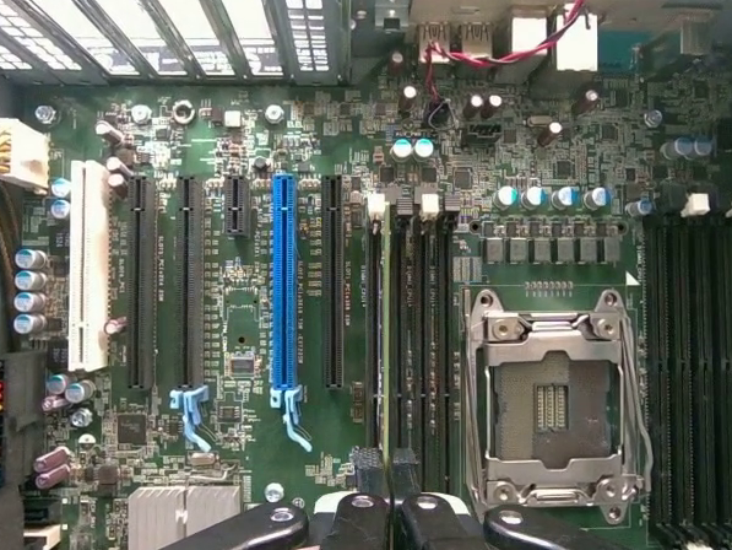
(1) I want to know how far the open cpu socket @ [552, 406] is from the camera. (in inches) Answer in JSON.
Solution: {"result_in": 8.4}
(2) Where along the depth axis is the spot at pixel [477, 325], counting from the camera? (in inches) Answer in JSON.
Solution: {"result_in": 8.4}
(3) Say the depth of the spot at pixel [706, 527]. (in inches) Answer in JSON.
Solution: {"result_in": 8.3}
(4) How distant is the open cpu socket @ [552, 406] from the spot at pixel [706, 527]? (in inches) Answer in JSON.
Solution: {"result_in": 3.4}
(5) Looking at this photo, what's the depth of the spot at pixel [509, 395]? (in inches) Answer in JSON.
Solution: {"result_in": 8.4}
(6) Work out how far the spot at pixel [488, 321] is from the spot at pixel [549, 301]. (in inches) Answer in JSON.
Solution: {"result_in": 1.2}
